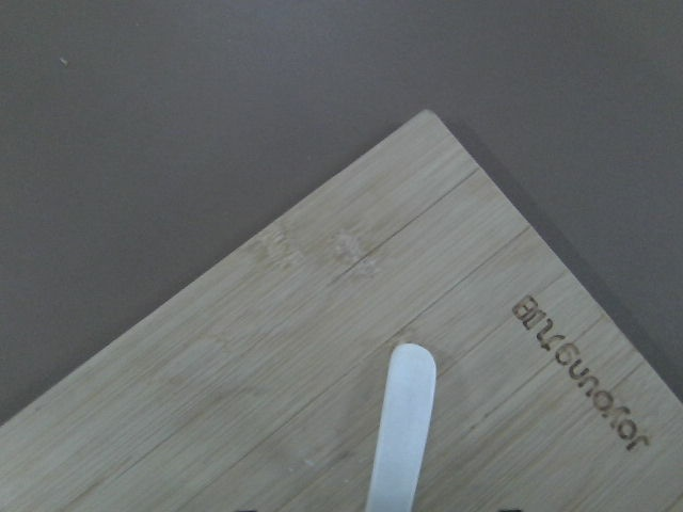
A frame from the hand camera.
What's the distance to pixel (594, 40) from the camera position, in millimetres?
222
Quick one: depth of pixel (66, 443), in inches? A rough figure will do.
7
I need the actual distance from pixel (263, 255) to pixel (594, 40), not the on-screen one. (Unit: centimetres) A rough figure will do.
18
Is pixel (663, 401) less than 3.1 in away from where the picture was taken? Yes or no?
no
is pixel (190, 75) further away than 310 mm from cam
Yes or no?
no
